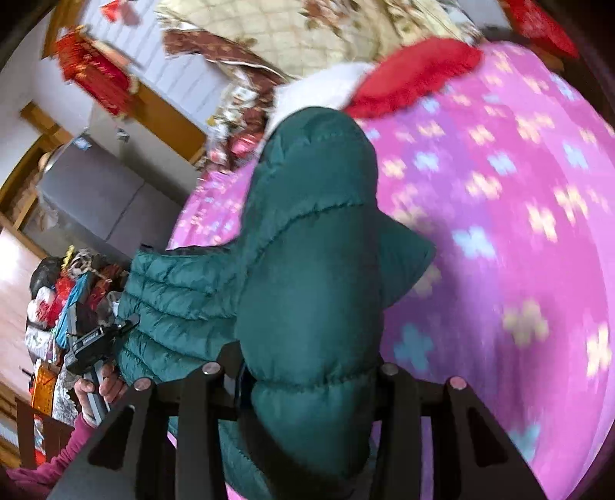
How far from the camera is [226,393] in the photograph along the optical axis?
0.233ft

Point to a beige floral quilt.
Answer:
(307,30)

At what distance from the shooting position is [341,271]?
70mm

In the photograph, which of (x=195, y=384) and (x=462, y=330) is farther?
(x=462, y=330)

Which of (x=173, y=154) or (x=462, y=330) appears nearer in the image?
(x=462, y=330)

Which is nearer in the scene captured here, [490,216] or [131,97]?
[490,216]

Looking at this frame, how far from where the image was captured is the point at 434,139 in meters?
0.276

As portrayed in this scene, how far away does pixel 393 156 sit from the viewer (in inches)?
12.54

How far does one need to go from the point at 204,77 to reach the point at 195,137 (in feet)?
1.430

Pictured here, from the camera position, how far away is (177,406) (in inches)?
2.51

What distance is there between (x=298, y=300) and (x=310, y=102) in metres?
0.678

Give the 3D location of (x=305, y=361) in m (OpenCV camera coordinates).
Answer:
(0.002, 0.029, 0.065)

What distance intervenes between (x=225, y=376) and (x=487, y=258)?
22.2cm

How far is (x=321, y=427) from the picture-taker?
5.8 centimetres

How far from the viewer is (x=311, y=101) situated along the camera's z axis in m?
0.558

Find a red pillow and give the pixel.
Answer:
[415, 73]

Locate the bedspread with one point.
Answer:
[499,230]

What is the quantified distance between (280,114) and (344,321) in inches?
30.48

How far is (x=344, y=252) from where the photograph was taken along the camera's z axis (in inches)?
2.88

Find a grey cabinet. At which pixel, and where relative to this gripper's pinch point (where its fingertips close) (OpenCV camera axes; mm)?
(100, 196), offset (-1262, -464, 945)

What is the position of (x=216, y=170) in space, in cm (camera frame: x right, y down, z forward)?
(-38.0, -43.3, 100.4)

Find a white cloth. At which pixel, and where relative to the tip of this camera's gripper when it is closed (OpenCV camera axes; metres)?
(318,89), offset (0.063, -0.544, 0.420)
